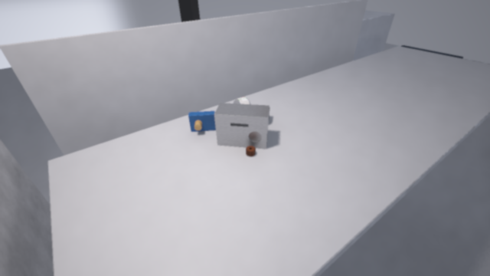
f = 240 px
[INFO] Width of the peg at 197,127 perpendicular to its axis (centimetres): 2.0
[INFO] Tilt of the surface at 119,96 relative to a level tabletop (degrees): 90
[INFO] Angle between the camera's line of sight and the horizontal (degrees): 35
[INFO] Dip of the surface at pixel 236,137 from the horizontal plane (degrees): 90
